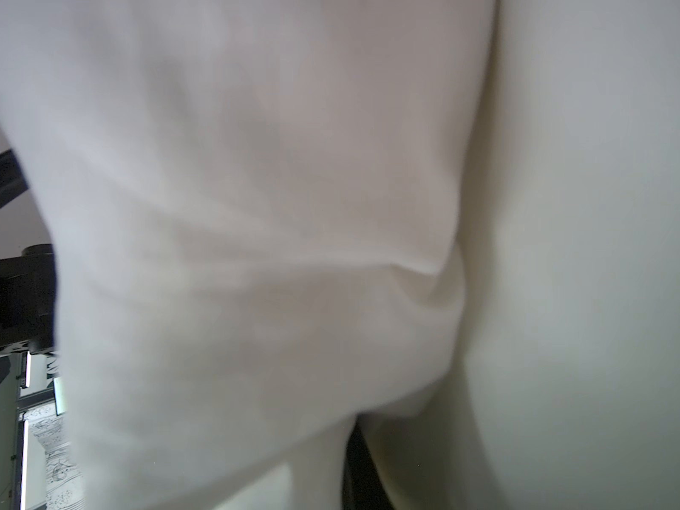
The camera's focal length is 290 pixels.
Comparing how far pixel (x=279, y=436) and pixel (x=396, y=468) are from the camera, the farther is pixel (x=396, y=468).
The z-distance from the camera to pixel (x=230, y=492) is 0.07 m.
Comparing pixel (x=27, y=305) with pixel (x=351, y=471), the object at greater depth is pixel (x=27, y=305).
